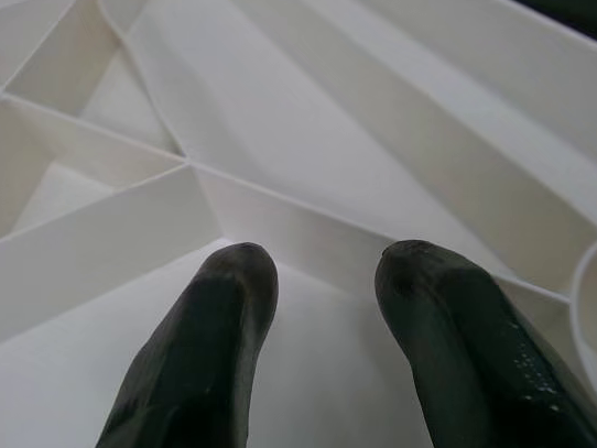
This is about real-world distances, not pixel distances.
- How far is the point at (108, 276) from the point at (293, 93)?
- They're about 9.3 centimeters apart.
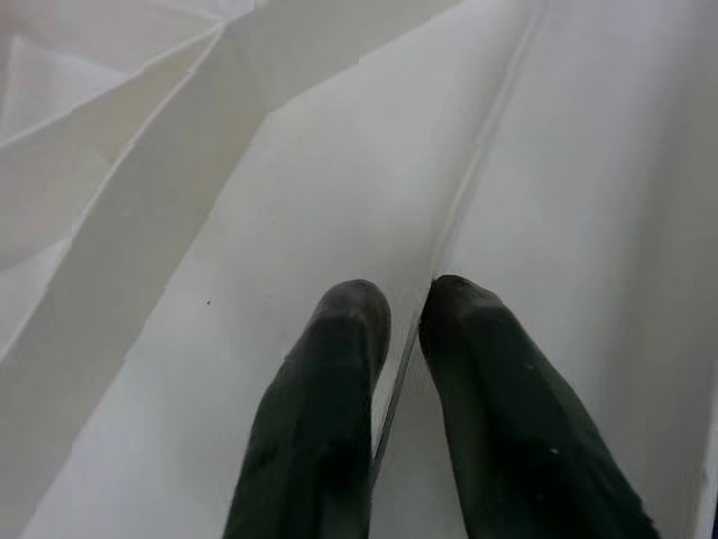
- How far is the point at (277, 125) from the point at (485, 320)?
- They're about 14.9 centimeters apart.
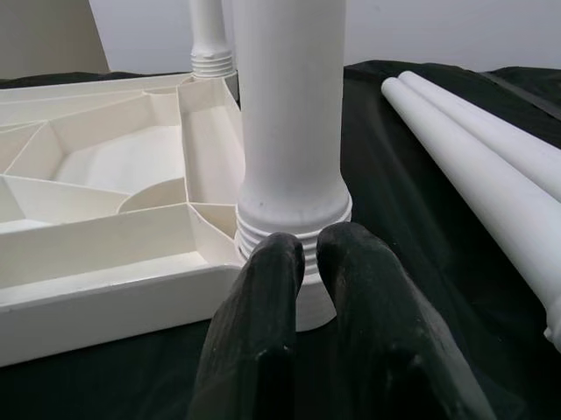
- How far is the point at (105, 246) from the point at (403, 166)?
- They're about 20.0 centimeters apart.
